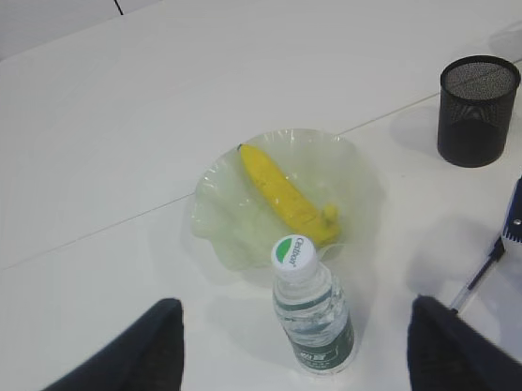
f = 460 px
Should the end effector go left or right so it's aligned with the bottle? right
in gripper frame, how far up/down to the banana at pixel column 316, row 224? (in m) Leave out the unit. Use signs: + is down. 0.117
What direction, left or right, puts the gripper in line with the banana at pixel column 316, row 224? right
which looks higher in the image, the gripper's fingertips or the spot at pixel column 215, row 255 the spot at pixel column 215, row 255
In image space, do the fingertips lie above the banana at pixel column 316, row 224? no
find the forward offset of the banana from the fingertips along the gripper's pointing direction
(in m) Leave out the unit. 0.350
